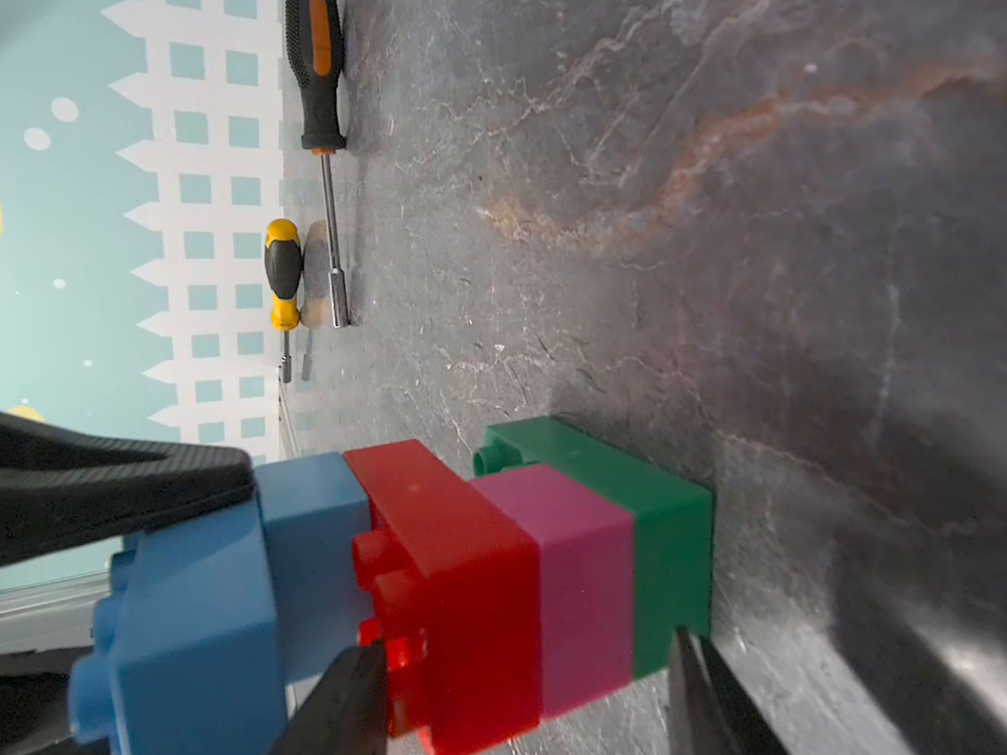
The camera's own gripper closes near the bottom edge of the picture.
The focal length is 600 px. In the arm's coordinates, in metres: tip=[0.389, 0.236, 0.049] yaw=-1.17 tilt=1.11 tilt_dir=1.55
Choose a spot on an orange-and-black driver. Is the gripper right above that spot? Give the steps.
Orange-and-black driver: pixel (316, 56)
Spot straight below the gripper: (734, 637)
Error right in the picture: about -0.290 m
Error up in the picture: about 0.186 m
Picture right, in the arm's axes = (cos(yaw), sin(yaw)) = (cos(-1.17), sin(-1.17)) = (0.390, -0.921)
Picture up, in the arm's axes = (-sin(yaw), cos(yaw)) = (0.921, 0.390)
Move = error right * picture right + error up * picture up = -0.290 * (0.390, -0.921) + 0.186 * (0.921, 0.390) = (0.058, 0.340) m
Target = tip + move = (0.389, 0.236) + (0.058, 0.340) = (0.447, 0.576) m
Distance to move = sqrt(0.058^2 + 0.340^2) = 0.345 m
Lined up (within 0.02 m)? 0.345 >= 0.02, so no
